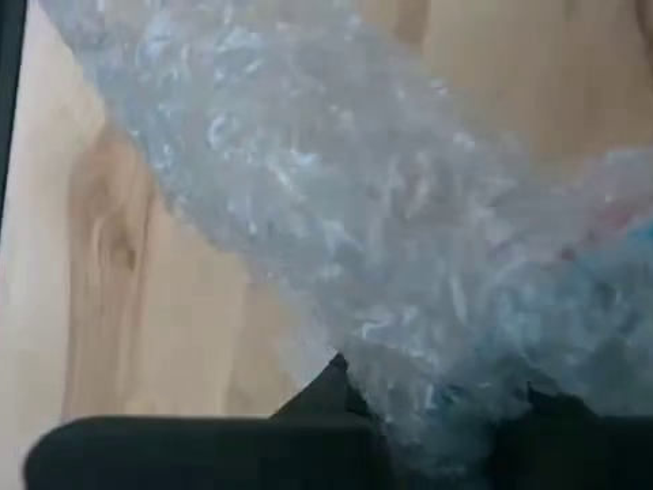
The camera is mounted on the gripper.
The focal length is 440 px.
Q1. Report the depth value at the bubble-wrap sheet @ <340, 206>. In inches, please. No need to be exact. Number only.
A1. 6

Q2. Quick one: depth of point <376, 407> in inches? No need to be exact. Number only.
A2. 2

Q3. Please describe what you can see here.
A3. A crumpled, see-through sheet that looks like bubble wrap stretches across a light wooden surface with darker grain. Black gripper parts are at the bottom edge, and hints of red and blue show at the right side of the plastic. The picture is somewhat blurry.

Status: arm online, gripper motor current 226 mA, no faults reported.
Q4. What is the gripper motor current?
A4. The gripper motor current is 226 mA.

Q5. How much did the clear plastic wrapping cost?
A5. I can't tell what it cost from a photo.

